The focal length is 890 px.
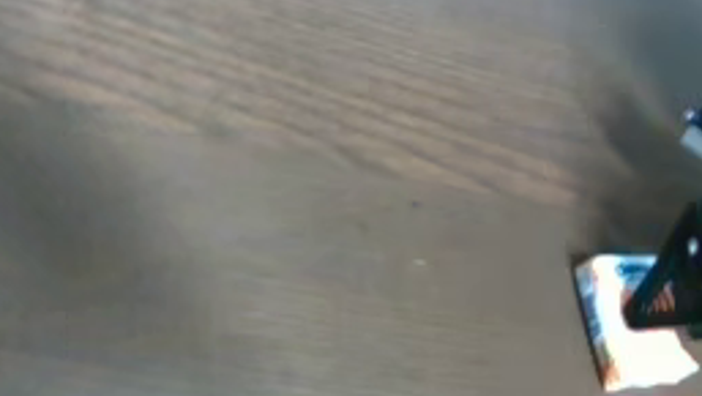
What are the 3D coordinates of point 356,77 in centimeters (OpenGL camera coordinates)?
(0.1, 7.0, -53.7)

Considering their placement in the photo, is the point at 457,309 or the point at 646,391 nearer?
the point at 457,309

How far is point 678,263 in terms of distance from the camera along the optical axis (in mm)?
485

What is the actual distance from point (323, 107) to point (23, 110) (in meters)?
0.17

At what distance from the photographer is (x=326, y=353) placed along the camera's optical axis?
451 mm

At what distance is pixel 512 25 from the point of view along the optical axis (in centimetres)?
61.8

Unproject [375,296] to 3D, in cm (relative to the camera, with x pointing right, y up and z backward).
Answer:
(1.2, -5.3, -47.9)

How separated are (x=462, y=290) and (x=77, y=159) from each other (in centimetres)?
22.3

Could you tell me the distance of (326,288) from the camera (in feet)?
1.53

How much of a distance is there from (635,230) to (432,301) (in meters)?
0.17

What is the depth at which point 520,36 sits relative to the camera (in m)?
0.62

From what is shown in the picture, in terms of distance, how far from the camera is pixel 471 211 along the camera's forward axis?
1.755 ft

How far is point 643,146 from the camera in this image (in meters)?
0.63

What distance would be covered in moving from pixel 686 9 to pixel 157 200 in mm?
461

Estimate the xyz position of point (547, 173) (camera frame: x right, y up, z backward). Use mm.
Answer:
(120, 14, -576)

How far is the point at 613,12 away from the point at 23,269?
0.46m

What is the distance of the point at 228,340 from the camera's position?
16.92 inches

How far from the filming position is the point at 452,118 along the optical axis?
558 mm

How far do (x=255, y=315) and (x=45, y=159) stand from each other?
0.13 meters
